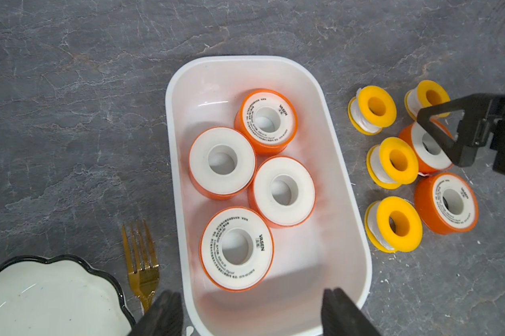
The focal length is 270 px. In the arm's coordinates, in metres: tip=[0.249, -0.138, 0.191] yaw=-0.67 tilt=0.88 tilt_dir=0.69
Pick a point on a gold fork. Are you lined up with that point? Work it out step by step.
Gold fork: pixel (141, 262)
Going straight down, the gripper lands at: (206, 278)
Gap right in the picture ≈ -0.059 m
Gap up in the picture ≈ 0.013 m
Picture right, in the arm's axes = (cos(yaw), sin(yaw)) = (cos(-0.67), sin(-0.67)) = (0.784, -0.621)
Picture up, in the arm's axes = (-sin(yaw), cos(yaw)) = (0.621, 0.784)
Move = gap right × picture right + gap up × picture up = -0.059 × (0.784, -0.621) + 0.013 × (0.621, 0.784) = (-0.038, 0.047) m
New position = tip + move = (0.249, -0.138) + (-0.038, 0.047) = (0.211, -0.091) m
Length of the move = √((-0.038)² + 0.047²) = 0.060 m
Lined up (within 0.02 m)? 0.060 ≥ 0.02, so no
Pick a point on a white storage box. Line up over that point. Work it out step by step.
White storage box: pixel (174, 164)
Going straight down, the gripper lands at: (206, 278)
Gap right in the picture ≈ -0.036 m
Gap up in the picture ≈ 0.085 m
Picture right, in the arm's axes = (cos(yaw), sin(yaw)) = (cos(-0.67), sin(-0.67)) = (0.784, -0.621)
Picture up, in the arm's axes = (-sin(yaw), cos(yaw)) = (0.621, 0.784)
Move = gap right × picture right + gap up × picture up = -0.036 × (0.784, -0.621) + 0.085 × (0.621, 0.784) = (0.025, 0.089) m
New position = tip + move = (0.249, -0.138) + (0.025, 0.089) = (0.274, -0.049) m
Length of the move = √(0.025² + 0.089²) = 0.092 m
Already lined up (within 0.02 m)? 0.092 ≥ 0.02, so no
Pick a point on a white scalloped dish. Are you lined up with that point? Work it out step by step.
White scalloped dish: pixel (15, 321)
Going straight down, the gripper lands at: (206, 278)
Gap right in the picture ≈ -0.147 m
Gap up in the picture ≈ -0.029 m
Picture right, in the arm's axes = (cos(yaw), sin(yaw)) = (cos(-0.67), sin(-0.67)) = (0.784, -0.621)
Picture up, in the arm's axes = (-sin(yaw), cos(yaw)) = (0.621, 0.784)
Move = gap right × picture right + gap up × picture up = -0.147 × (0.784, -0.621) + (-0.029) × (0.621, 0.784) = (-0.133, 0.069) m
New position = tip + move = (0.249, -0.138) + (-0.133, 0.069) = (0.116, -0.069) m
Length of the move = √((-0.133)² + 0.069²) = 0.150 m
Lined up (within 0.02 m)? 0.150 ≥ 0.02, so no
